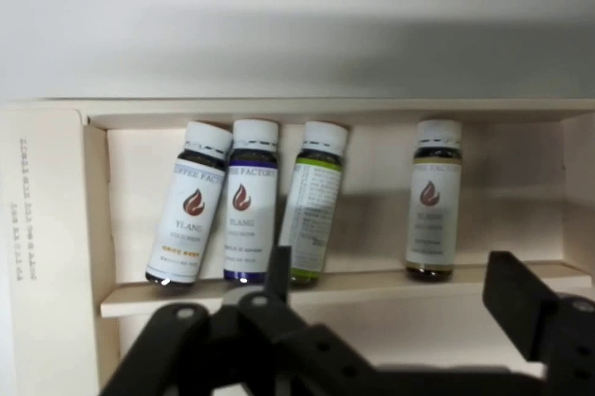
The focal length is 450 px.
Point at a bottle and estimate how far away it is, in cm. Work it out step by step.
Location: (200, 164)
Edge pixels: (167, 286), (212, 126)
Size in pixels = sqrt((212 - 167)^2 + (286 - 126)^2) = 166 px
True size ≈ 7.9 cm
Distance from the camera = focal length * true size / size in pixels = 450 * 7.9 / 166 = 21.4 cm
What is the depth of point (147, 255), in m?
0.222
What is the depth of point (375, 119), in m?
0.227
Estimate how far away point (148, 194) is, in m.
0.221
